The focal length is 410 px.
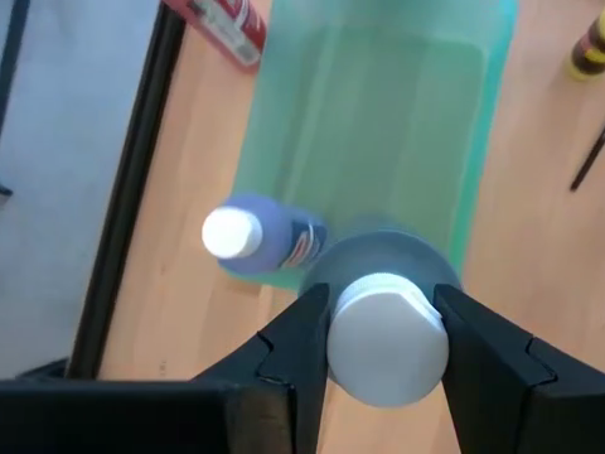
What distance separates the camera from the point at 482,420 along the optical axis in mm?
71

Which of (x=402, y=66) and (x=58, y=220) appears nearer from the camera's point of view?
(x=402, y=66)

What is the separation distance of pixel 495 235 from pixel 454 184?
0.056 m

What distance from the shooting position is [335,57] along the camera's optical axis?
1.255 feet

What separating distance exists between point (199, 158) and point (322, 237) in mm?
154

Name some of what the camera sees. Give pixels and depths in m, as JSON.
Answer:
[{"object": "white-capped bottle", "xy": [385, 339], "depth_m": 0.086}, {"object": "purple bottle", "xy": [260, 237], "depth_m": 0.235}]

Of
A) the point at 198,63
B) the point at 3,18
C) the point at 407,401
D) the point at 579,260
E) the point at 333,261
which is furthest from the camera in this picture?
the point at 3,18

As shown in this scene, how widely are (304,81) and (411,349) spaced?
34.7 centimetres

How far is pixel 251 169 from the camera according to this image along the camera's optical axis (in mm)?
400

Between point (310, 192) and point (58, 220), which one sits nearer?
point (310, 192)

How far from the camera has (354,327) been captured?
0.087 meters

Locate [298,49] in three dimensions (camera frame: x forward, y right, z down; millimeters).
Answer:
(393, -4, -169)

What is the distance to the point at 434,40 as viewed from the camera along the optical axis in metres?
0.358

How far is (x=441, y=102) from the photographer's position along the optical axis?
35.5cm

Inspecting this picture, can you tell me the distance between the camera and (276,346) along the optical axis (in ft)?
0.232

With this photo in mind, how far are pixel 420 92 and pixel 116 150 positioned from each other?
51.07 inches

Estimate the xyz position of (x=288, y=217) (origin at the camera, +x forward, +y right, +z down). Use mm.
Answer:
(261, -9, -6)

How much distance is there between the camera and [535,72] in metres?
0.335
